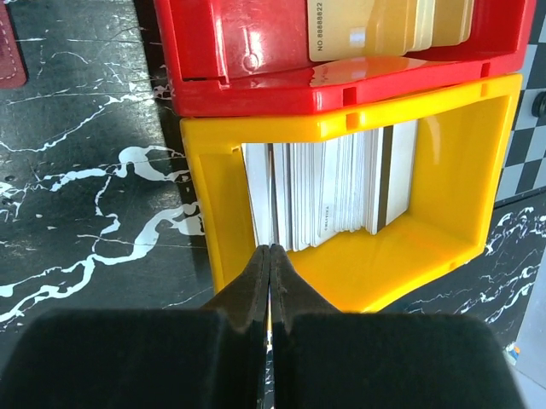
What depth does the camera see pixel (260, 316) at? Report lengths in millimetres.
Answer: About 73 millimetres
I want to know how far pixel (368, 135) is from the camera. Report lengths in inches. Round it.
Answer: About 9 inches
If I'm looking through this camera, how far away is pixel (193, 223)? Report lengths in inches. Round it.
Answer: About 8 inches
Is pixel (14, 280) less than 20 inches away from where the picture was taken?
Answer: Yes
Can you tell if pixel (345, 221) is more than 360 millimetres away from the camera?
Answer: No
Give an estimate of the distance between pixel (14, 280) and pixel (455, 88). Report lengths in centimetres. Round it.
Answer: About 24 centimetres
